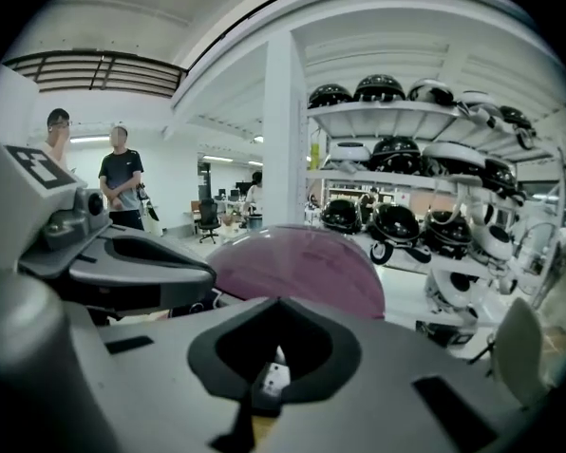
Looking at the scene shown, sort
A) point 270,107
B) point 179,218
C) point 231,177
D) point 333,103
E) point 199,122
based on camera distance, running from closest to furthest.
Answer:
point 333,103 < point 270,107 < point 199,122 < point 179,218 < point 231,177

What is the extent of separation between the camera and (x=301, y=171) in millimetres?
905

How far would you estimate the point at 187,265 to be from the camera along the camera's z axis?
0.10m

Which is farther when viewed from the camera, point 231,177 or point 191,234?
point 231,177

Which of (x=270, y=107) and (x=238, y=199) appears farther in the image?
(x=238, y=199)

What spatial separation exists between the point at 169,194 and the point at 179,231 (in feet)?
3.45

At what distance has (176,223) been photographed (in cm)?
343.2

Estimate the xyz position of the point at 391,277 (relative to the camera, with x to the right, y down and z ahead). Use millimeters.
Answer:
(963, 456, 1061)

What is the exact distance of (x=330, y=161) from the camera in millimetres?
821

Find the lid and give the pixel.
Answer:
(299, 263)

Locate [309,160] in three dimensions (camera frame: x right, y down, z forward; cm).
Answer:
(17.6, -44.6, 90.2)

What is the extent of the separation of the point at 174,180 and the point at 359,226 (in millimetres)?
4289

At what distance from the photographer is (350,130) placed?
1003mm

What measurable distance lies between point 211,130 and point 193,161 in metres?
1.11

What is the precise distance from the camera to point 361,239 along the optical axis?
2.847ft

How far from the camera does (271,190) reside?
93.4 centimetres

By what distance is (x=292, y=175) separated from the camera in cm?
88.3

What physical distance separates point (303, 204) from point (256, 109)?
8.145ft
